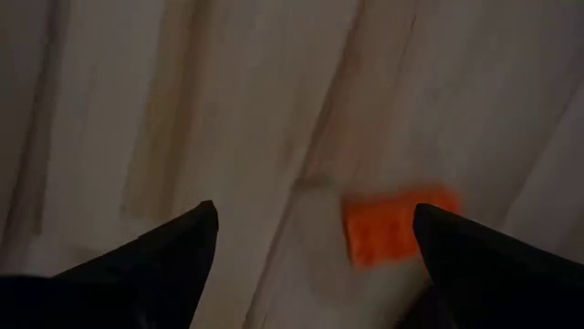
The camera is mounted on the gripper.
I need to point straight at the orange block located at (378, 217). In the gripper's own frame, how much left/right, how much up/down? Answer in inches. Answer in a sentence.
The alignment correction needed for the orange block located at (378, 217) in the gripper's frame is 1.5 inches right and 1.2 inches down.
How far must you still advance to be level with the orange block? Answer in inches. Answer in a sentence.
Along where the gripper points, the separation between its tips and the orange block is 2.0 inches.
